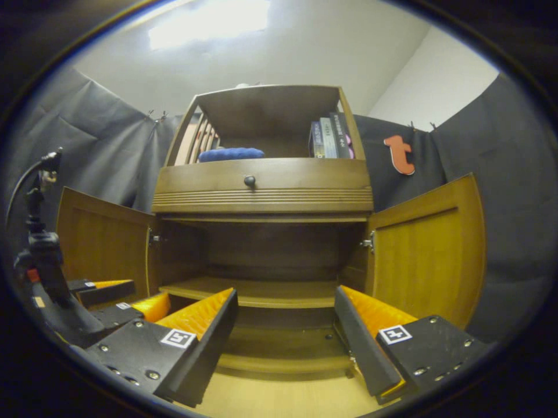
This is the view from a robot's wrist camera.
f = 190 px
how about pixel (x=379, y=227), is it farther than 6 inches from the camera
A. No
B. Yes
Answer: B
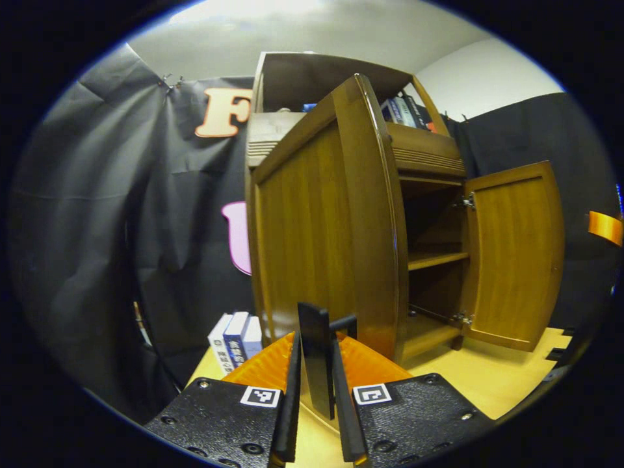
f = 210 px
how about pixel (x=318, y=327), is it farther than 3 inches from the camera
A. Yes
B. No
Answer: A
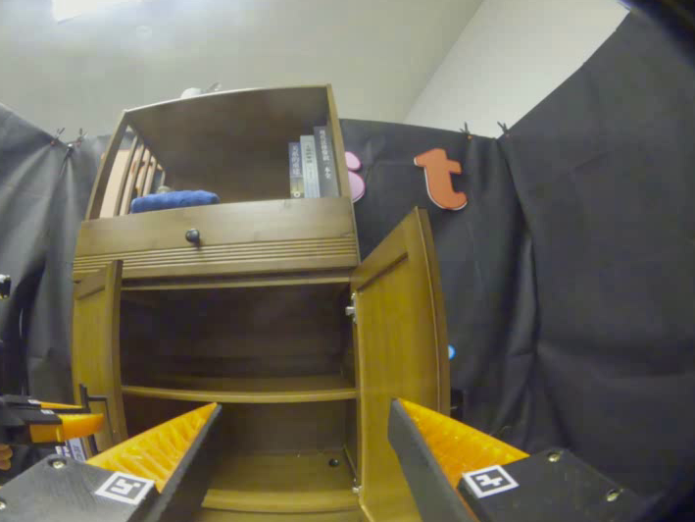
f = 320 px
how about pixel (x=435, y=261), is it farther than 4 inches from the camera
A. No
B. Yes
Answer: B
